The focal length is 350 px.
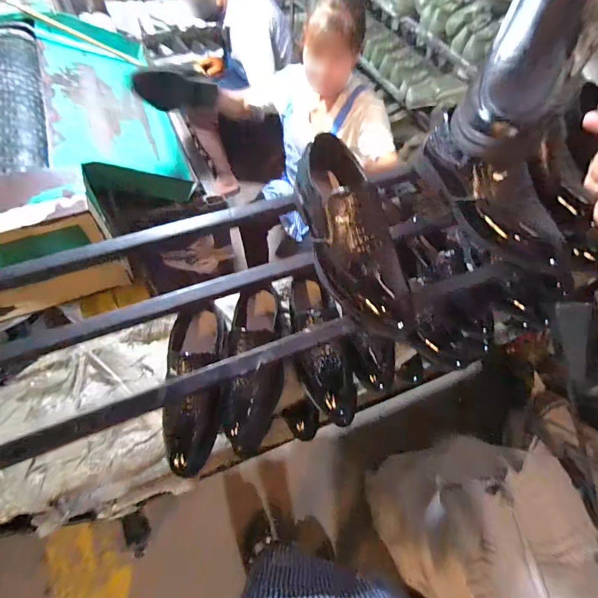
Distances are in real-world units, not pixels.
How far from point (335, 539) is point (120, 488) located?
787 mm

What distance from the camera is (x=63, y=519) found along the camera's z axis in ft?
2.210

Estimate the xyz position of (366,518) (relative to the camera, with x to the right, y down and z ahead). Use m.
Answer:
(0.225, 0.729, 1.147)

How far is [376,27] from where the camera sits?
4.766 ft

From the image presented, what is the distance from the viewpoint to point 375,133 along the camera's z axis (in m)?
1.061

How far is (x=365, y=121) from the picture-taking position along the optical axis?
3.445 ft

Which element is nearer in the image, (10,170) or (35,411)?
(35,411)

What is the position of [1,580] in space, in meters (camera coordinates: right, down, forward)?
(-0.917, 0.868, 1.066)

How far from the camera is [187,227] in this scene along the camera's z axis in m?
0.482

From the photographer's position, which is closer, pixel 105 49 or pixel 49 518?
pixel 49 518

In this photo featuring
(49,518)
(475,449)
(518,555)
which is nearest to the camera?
(49,518)

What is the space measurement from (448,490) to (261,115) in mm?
1509

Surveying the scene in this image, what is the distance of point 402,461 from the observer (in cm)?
111.9

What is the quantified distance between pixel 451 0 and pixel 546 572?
1.636m

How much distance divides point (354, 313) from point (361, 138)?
0.855 m

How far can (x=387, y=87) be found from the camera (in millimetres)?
1430

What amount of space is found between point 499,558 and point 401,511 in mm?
318

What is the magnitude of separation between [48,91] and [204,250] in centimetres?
55.1

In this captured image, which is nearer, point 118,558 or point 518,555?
point 518,555

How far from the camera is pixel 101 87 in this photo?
1019 mm

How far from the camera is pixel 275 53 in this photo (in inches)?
54.56

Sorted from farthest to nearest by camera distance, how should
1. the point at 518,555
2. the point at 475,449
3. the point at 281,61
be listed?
the point at 281,61
the point at 475,449
the point at 518,555

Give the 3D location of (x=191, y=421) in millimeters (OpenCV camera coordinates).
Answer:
(-162, 184, 519)
